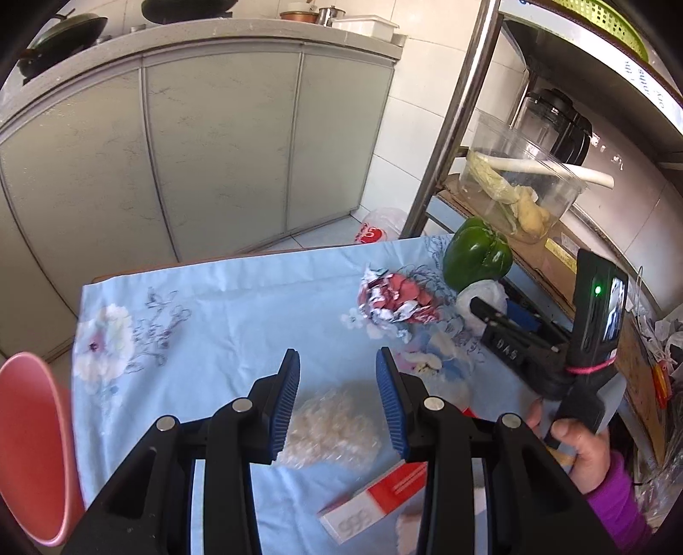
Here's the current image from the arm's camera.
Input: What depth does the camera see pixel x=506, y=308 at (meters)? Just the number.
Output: 0.245
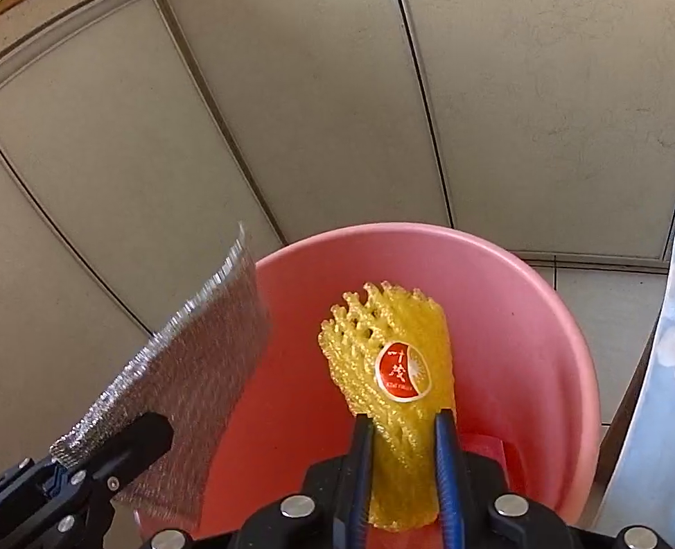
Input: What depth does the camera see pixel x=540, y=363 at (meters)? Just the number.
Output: 0.181
